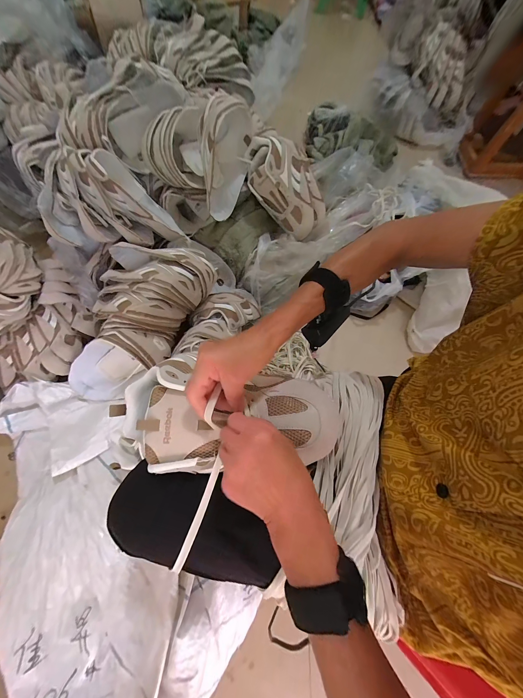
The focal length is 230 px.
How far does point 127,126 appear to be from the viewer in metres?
0.693

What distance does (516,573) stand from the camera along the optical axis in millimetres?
146

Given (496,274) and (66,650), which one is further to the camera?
(66,650)

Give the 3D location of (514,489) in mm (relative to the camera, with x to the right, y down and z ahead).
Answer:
(188, 105, 171)

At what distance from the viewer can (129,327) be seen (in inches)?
22.04

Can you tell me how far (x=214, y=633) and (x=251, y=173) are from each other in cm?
105.3

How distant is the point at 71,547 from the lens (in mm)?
474

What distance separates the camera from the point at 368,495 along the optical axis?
10.80 inches

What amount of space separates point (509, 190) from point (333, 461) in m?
1.494

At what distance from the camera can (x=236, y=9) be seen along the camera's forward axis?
3.761 ft

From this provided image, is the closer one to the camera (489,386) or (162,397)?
(489,386)

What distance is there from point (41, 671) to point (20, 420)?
51.1 cm

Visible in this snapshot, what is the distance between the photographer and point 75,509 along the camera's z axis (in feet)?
1.692

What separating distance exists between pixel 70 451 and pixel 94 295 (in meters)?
0.428

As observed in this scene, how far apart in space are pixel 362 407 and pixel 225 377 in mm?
194

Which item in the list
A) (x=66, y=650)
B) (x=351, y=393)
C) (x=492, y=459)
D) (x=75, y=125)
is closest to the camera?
(x=492, y=459)

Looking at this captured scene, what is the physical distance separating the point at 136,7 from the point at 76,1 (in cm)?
24.8

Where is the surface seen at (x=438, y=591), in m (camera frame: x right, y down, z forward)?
(0.170, 0.233, 0.222)

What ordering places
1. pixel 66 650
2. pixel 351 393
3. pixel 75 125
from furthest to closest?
1. pixel 75 125
2. pixel 66 650
3. pixel 351 393

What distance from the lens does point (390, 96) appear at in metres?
1.169

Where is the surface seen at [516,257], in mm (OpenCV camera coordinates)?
(211, -75, 190)

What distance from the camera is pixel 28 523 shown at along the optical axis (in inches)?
20.37

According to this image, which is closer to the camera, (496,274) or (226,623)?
(496,274)
